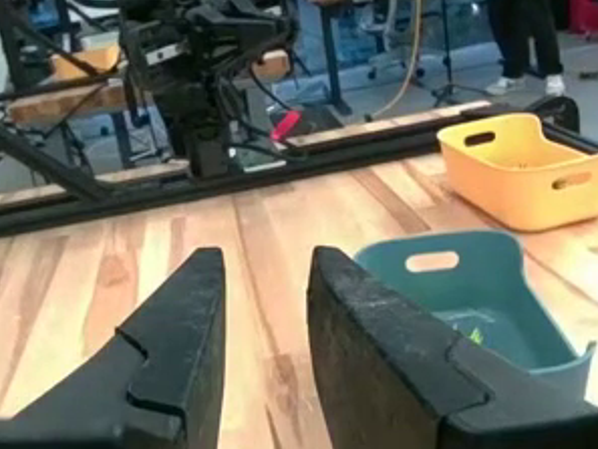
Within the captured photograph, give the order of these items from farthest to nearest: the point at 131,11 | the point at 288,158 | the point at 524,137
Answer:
the point at 288,158 → the point at 524,137 → the point at 131,11

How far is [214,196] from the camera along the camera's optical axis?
75.5cm

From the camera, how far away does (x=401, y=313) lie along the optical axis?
8.5 centimetres

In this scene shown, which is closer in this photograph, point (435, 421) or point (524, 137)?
point (435, 421)

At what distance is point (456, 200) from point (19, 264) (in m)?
0.436

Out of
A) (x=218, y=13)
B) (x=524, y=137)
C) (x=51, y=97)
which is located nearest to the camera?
(x=218, y=13)

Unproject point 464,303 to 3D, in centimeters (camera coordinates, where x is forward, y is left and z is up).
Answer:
(45.0, -10.6, -5.0)

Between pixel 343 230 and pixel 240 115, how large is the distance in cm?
20.7

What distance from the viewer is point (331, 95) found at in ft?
15.256

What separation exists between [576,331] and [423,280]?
0.094 m

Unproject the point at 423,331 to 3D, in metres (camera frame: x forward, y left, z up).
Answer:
(0.080, -0.014, -0.012)

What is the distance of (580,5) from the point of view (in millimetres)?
4796

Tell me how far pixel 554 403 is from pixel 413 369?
0.013m

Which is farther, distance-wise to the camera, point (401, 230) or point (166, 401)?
point (401, 230)

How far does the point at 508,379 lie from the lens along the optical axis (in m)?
0.069

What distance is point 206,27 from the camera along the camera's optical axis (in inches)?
21.85

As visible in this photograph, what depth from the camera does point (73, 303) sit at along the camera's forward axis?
1.803 feet

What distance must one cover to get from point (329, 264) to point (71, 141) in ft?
6.031

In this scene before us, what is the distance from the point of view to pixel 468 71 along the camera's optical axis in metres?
4.602

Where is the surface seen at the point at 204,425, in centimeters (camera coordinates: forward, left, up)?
(7.5, 1.1, -2.3)

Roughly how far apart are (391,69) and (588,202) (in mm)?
4302

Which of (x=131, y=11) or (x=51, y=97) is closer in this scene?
(x=131, y=11)

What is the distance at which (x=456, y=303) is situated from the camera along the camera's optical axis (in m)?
0.450
